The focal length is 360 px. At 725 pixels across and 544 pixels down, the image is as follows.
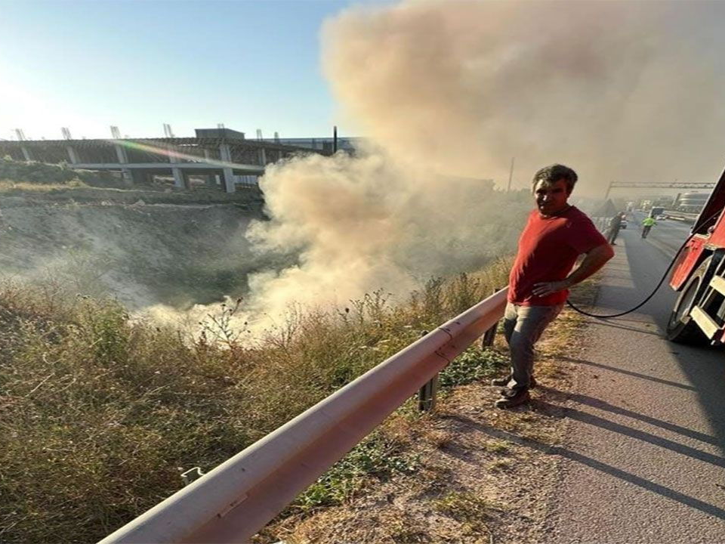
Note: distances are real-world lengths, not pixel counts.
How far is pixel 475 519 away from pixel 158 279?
1682 cm

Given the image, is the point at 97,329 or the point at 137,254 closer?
the point at 97,329

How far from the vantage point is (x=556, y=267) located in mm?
2550

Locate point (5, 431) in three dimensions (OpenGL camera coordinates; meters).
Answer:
(-2.05, -0.92, -2.06)

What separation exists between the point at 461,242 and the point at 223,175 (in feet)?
93.9

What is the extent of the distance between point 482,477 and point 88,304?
459cm

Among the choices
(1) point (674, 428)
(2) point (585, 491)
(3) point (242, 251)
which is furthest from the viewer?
(3) point (242, 251)

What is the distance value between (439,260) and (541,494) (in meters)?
12.9

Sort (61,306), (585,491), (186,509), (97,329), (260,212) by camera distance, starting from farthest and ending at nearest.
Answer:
(260,212) > (61,306) > (97,329) > (585,491) > (186,509)

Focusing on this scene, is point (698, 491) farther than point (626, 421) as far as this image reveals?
No

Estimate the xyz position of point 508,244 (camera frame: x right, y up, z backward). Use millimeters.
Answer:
(6199, 1175, -15182)

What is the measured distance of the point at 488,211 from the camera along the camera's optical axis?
2006 centimetres

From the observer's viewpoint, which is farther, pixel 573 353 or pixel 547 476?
pixel 573 353

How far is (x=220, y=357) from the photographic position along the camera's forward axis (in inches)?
157

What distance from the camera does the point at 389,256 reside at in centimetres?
1433

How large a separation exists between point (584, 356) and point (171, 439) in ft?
12.3

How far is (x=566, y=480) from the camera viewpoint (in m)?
1.94

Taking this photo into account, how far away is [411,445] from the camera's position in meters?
2.20

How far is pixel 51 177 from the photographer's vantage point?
23.9 m

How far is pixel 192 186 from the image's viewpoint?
1666 inches

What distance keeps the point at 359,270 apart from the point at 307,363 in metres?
9.49

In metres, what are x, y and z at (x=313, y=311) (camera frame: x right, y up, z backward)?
(-0.89, -0.71, -6.46)

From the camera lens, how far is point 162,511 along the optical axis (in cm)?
99
